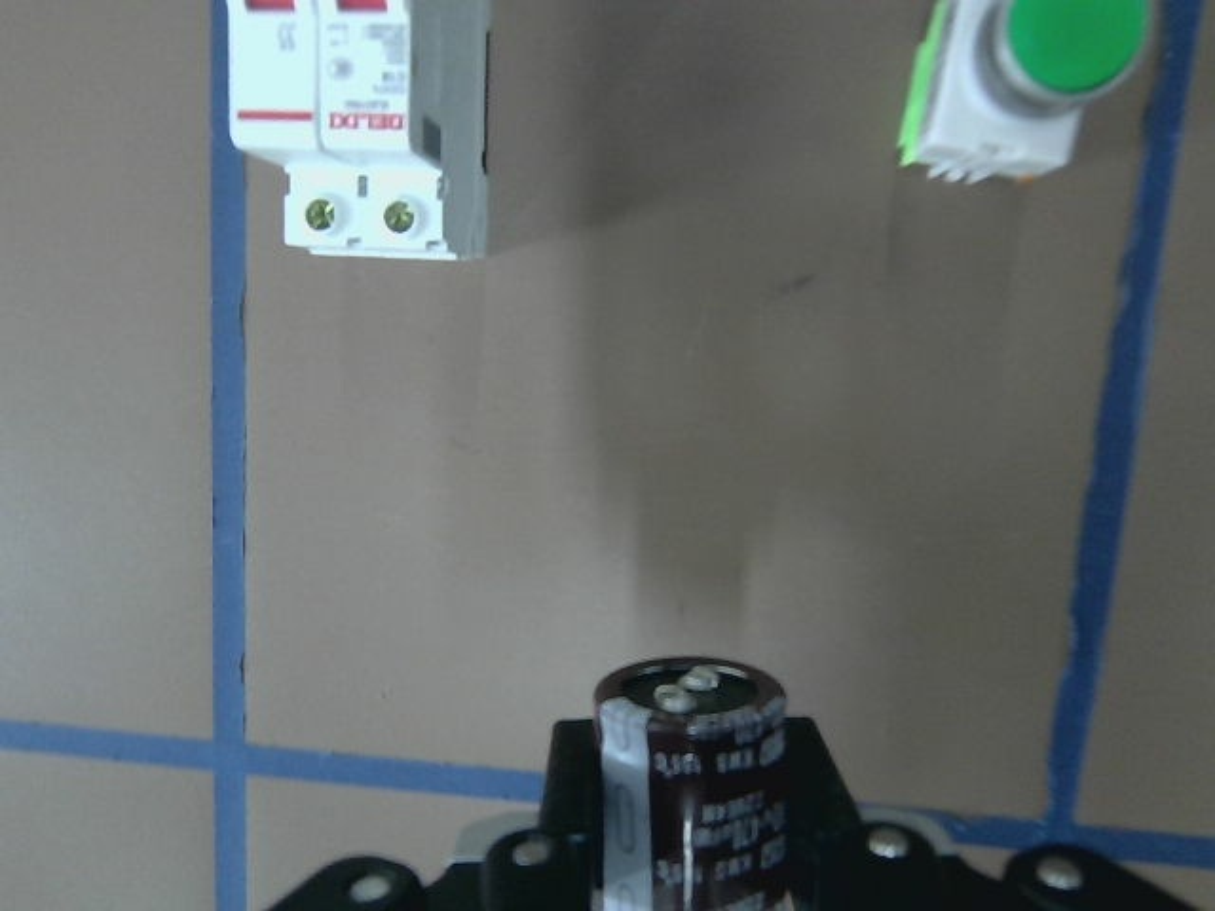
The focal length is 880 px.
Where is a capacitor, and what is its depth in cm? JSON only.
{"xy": [690, 729], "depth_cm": 12.7}
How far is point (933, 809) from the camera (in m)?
0.24
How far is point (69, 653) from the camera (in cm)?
25.6
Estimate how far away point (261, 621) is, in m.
0.25
